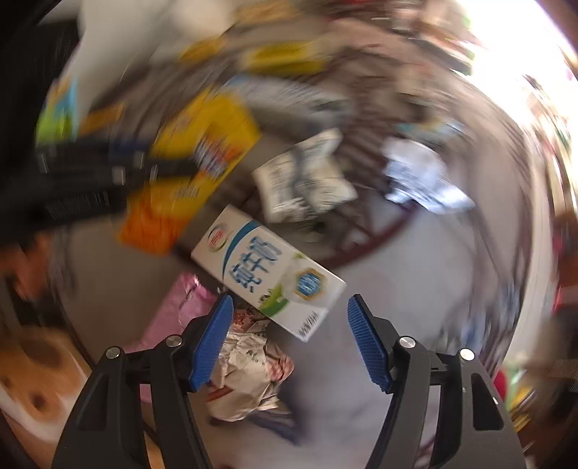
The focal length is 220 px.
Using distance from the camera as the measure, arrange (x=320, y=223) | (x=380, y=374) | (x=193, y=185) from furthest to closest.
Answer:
(x=320, y=223)
(x=193, y=185)
(x=380, y=374)

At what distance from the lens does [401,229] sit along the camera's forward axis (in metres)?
0.202

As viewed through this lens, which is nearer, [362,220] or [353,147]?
[362,220]

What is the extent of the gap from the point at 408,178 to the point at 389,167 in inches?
0.85

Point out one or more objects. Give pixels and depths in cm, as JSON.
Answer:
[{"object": "white milk carton", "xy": [268, 270], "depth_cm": 15.4}]

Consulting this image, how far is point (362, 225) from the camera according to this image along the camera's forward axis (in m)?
0.204

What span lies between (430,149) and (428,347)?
0.194 m

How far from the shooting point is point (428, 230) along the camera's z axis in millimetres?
201

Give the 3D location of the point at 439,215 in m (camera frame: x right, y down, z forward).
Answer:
(0.165, -0.030, 0.205)

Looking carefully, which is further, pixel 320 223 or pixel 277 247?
pixel 320 223

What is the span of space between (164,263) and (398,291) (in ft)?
0.753

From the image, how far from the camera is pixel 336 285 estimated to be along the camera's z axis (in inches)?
5.92

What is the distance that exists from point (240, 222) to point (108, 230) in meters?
0.198

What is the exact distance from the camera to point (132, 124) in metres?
0.259

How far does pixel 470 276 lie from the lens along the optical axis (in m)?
0.186

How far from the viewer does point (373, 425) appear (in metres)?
0.152

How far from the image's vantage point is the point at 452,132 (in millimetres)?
214

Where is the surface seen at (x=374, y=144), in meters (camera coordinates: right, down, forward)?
(0.099, -0.117, 0.230)
